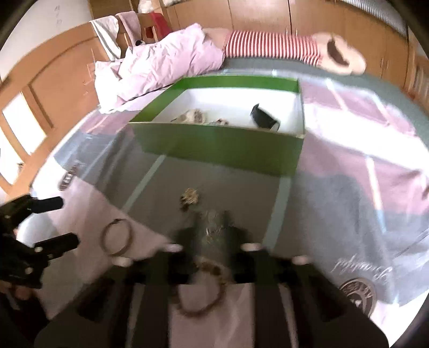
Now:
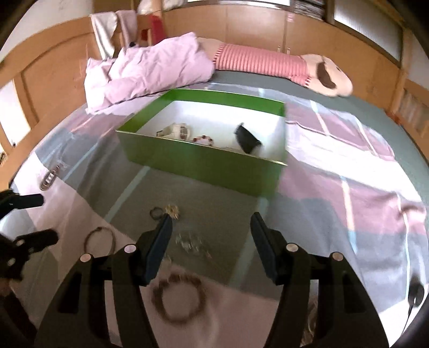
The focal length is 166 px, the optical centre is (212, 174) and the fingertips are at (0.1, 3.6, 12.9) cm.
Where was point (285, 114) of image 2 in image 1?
[301, 92]
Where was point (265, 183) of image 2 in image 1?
[286, 161]
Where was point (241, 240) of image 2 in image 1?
[264, 222]
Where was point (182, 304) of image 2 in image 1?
[200, 296]
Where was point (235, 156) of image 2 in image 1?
[253, 134]
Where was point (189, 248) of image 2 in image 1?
[208, 235]
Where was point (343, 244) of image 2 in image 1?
[372, 224]
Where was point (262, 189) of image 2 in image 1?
[283, 168]
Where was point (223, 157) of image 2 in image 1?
[241, 136]
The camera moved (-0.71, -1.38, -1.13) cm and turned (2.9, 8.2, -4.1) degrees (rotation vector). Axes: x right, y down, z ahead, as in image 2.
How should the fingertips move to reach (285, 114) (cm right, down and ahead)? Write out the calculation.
Same point in image 1: (301, 92)
Lens distortion: too large to triangulate
Depth ≈ 26.1 cm
Right of the camera ≈ 13.1 cm
Down from the camera ≈ -10.6 cm
Offset = (right, down, depth) - fingertips = (13.1, -10.6, 26.1) - (0.1, 3.6, 12.9) = (13.0, -14.2, 13.2) cm
If I closed now, would that point be between the fingertips? no
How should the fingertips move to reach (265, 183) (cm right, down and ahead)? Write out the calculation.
Same point in image 1: (286, 161)
Lens distortion: too large to triangulate
Depth ≈ 21.1 cm
Right of the camera ≈ 7.1 cm
Down from the camera ≈ 1.2 cm
Offset = (right, down, depth) - fingertips = (7.1, 1.2, 21.1) - (0.1, 3.6, 12.9) = (7.0, -2.4, 8.2) cm
If I closed now, would that point be between the fingertips? no
